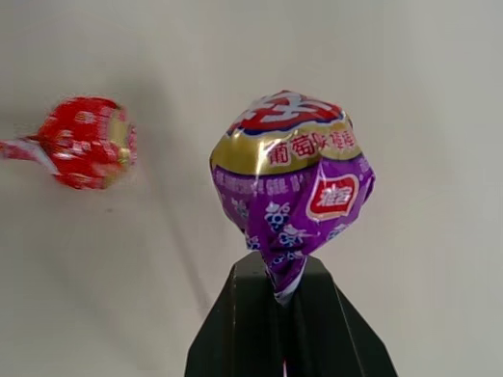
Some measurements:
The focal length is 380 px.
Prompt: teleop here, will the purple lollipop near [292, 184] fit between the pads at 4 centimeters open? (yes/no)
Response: Yes

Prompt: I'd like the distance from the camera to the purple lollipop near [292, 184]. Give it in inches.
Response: Around 2.6 inches

